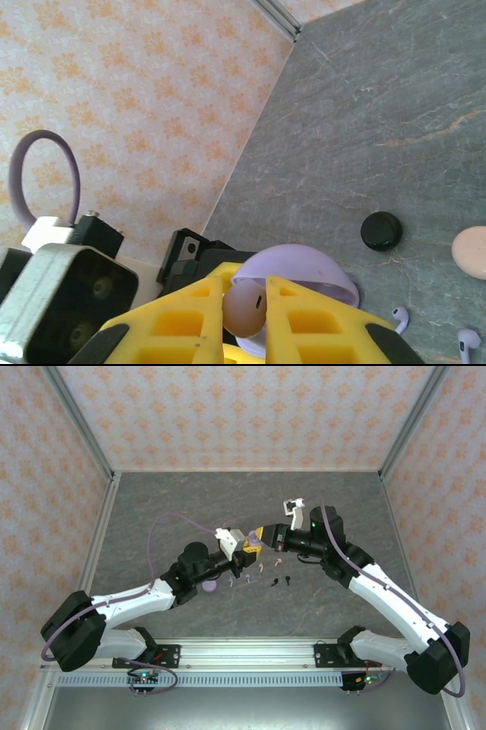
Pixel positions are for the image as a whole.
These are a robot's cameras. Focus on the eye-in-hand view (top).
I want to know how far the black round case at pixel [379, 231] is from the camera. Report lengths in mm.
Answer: 354 millimeters
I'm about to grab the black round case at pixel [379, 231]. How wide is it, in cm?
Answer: 4.7 centimeters
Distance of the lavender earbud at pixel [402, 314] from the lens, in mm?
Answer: 310 millimeters
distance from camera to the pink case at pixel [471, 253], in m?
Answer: 0.275 meters
